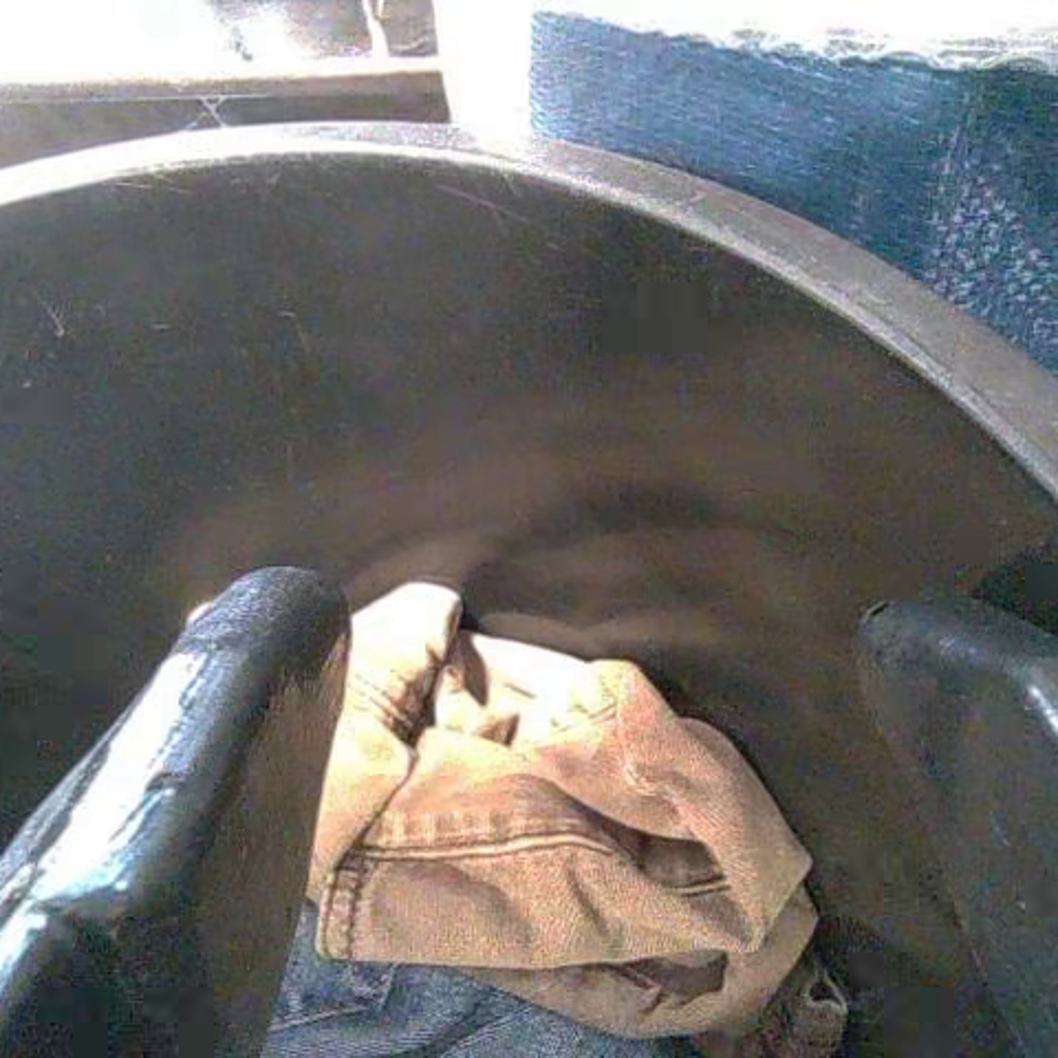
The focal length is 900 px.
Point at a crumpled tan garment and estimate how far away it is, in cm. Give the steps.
Location: (554, 838)
Opposite edges: (547, 1008), (639, 668)
Size in pixels = √((639 − 547)² + (1008 − 668)²) = 352 px
Physical size ≈ 8.1 cm
Distance = focal length × physical size ÷ size in pixels = 900 × 8.1 ÷ 352 = 20.7 cm
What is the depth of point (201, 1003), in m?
0.062
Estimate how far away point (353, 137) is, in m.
0.138
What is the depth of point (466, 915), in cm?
20.1
